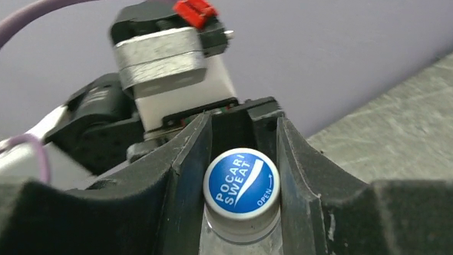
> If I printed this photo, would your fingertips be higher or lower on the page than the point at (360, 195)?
higher
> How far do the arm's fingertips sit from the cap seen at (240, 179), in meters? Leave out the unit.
0.032
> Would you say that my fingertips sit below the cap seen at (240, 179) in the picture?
no
